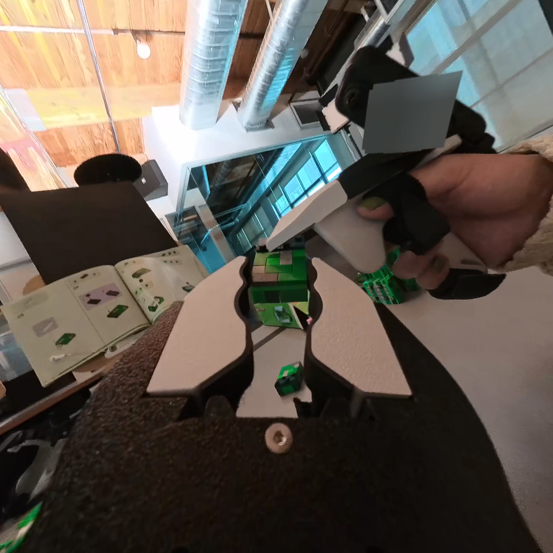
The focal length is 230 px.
<question>Can you tell if the point at <323, 90> is closer to the camera than the point at <111, 277>?
Options: No | Yes</question>
<answer>No</answer>
<question>How far is the point at <314, 138> from me, looking through this camera?
Options: 796.2 cm | 389.6 cm | 557.0 cm | 272.6 cm</question>
<answer>389.6 cm</answer>
<question>What distance is the point at <511, 226> from the camera at?
Options: 8.3 cm | 13.9 cm</question>
<answer>13.9 cm</answer>
<question>Not the pixel distance, the real one: how far is the point at <412, 534> from the point at <323, 90>?
Options: 2160.1 cm | 517.0 cm | 1056.8 cm</question>
<answer>517.0 cm</answer>
<question>With the point at <412, 534> as zero, what's the depth of the point at <283, 24>?
Options: 213.2 cm | 413.3 cm</question>
<answer>213.2 cm</answer>
<question>distance from the point at <314, 138> to the point at <192, 345>?
Options: 1728.1 cm | 3376.0 cm | 452.8 cm | 884.5 cm</question>
<answer>452.8 cm</answer>
<question>Let me know the depth of the point at <192, 345>.
Options: 11.5 cm | 7.5 cm</question>
<answer>7.5 cm</answer>
